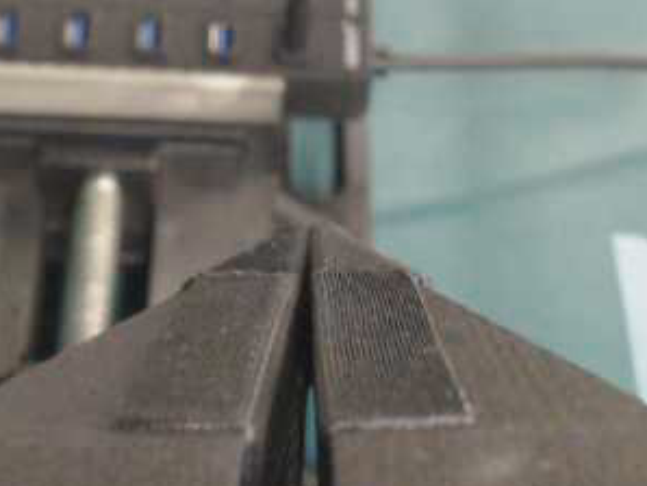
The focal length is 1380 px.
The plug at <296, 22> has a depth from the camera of 393 millimeters.
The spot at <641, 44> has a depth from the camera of 488 millimeters.
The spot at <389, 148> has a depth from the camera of 452 millimeters.
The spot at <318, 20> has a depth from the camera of 407 millimeters.
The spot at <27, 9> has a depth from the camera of 400 millimeters.
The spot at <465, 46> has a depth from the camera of 480 millimeters.
